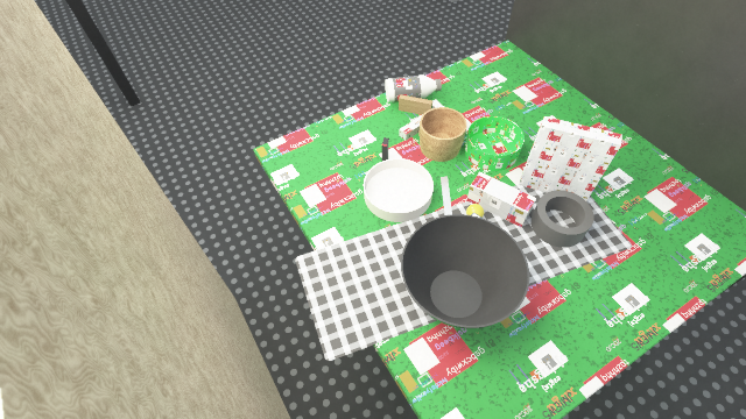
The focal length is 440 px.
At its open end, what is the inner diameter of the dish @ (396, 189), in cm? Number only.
14.4
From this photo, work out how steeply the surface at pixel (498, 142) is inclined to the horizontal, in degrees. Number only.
0
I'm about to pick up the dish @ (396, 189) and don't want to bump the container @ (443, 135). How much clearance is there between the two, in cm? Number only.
4.8
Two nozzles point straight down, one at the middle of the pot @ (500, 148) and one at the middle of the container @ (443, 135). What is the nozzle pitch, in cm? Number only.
12.0
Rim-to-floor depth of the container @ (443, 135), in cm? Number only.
7.2
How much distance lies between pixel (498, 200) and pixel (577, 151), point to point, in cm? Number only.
17.3
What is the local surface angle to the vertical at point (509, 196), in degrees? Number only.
89
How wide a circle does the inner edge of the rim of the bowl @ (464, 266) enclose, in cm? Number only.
20.7
